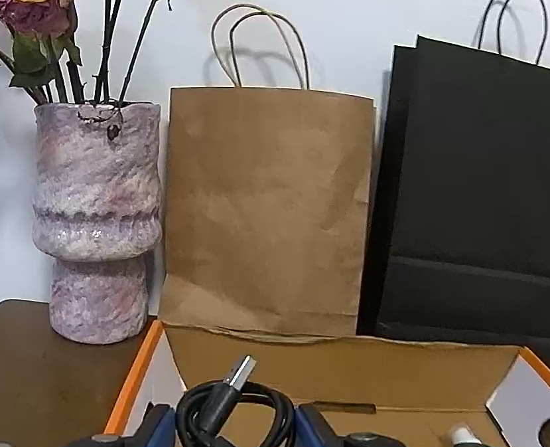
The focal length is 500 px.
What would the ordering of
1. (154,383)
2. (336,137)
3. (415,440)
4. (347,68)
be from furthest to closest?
(347,68) > (336,137) > (415,440) > (154,383)

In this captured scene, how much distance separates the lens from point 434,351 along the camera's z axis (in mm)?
410

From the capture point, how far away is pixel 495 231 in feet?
1.45

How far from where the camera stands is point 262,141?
0.49 meters

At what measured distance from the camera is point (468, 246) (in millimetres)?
447

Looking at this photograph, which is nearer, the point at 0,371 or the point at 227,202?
the point at 0,371

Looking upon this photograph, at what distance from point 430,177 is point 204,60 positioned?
0.28 metres

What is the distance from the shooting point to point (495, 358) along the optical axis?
1.361 feet

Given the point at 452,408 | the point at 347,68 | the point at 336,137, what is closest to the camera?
the point at 452,408

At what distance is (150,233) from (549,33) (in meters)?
0.52

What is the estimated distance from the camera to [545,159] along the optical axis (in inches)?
16.83

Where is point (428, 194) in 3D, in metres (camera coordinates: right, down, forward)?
(0.140, -0.029, 0.440)

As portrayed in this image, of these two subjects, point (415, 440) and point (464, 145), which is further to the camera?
point (464, 145)

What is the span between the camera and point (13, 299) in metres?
0.60

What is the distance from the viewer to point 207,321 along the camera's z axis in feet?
1.67

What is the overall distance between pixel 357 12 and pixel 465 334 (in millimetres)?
360

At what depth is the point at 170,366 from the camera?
38.6cm

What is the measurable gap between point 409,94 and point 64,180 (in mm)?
325

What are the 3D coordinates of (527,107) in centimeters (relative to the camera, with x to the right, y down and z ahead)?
(24.0, -11.6, 42.2)

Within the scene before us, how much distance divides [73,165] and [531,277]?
0.45m

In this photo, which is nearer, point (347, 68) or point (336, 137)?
point (336, 137)

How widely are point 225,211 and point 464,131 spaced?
0.25 m

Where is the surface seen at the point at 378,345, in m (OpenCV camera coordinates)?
(0.089, 0.101, 0.407)
